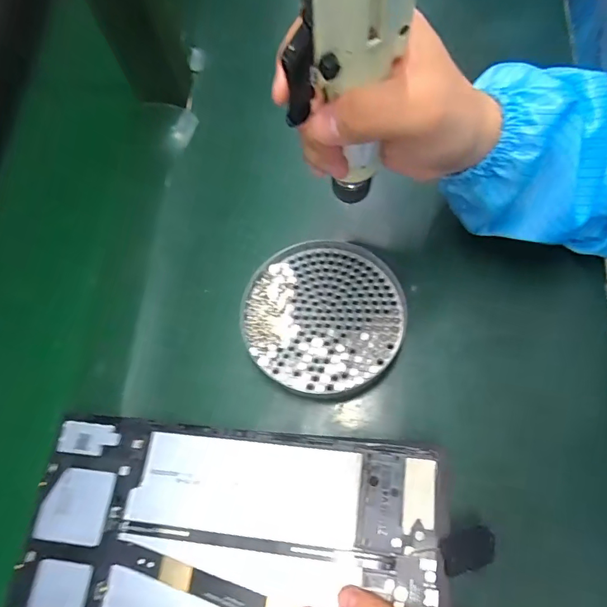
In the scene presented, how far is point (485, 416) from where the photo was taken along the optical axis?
297mm

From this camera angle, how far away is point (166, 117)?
1.392 feet

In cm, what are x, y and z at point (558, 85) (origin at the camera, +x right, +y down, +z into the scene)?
(14.0, -11.7, 24.9)

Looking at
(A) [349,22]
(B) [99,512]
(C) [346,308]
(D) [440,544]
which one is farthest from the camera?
(C) [346,308]

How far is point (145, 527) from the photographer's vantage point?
0.251 metres

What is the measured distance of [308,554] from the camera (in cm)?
23.0

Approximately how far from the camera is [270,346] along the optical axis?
12.26 inches

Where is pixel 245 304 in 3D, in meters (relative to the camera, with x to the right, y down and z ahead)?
(-0.042, 0.004, 0.325)

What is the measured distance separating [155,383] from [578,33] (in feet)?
2.551

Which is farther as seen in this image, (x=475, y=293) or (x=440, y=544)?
(x=475, y=293)

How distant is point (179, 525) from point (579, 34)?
837 millimetres

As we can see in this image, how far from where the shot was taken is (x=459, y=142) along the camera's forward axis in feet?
0.731

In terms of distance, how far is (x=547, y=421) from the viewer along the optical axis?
0.292 m

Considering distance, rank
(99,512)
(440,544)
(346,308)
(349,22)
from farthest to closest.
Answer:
(346,308)
(99,512)
(440,544)
(349,22)

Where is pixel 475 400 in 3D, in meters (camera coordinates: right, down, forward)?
(0.122, 0.070, 0.301)

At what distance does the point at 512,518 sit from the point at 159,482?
8.82 inches

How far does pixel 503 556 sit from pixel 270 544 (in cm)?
14.5

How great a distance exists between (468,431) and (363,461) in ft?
0.295

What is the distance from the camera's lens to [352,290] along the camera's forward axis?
1.070ft

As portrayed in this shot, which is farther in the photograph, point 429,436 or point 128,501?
point 429,436

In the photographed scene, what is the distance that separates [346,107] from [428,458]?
0.189m

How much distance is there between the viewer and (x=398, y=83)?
0.205 meters

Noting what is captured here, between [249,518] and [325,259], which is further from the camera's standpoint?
[325,259]
